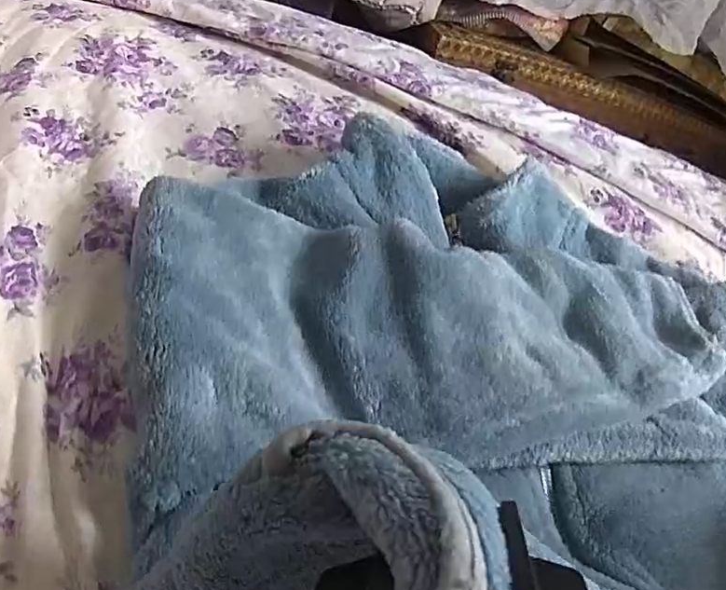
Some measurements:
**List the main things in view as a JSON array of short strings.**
["blue fleece garment", "floral bed sheet", "black gripper jaws", "brown ornate edge in the background", "pale fabric in the background"]

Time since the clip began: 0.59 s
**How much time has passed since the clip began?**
0.59 seconds have passed since the clip began.

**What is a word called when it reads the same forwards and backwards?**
A word that reads the same in both directions is called a palindrome.

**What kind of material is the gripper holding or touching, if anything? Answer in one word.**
Fleece

**Estimate how far from the lens the surface at (60, 540) is. Report lengths in centimetres. Leave out the unit.**
15.2

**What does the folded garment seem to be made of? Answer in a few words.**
Soft, fluffy fleece

